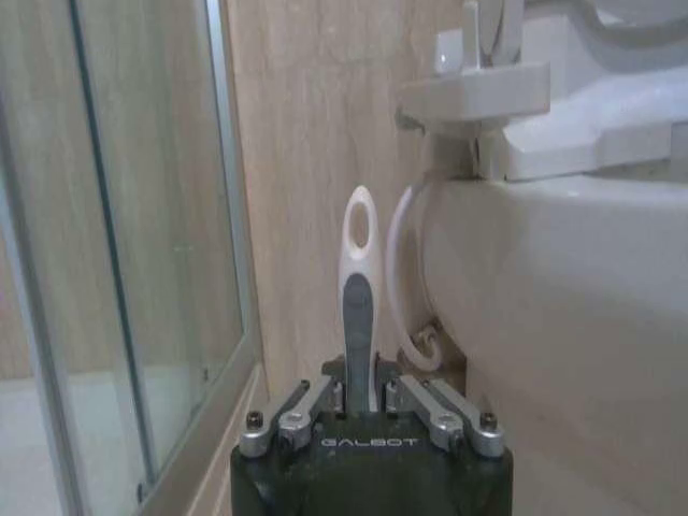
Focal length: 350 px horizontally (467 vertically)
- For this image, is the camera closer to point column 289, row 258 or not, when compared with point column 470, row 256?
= no
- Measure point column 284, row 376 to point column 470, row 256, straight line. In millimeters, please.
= 530
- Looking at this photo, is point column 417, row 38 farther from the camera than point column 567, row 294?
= yes
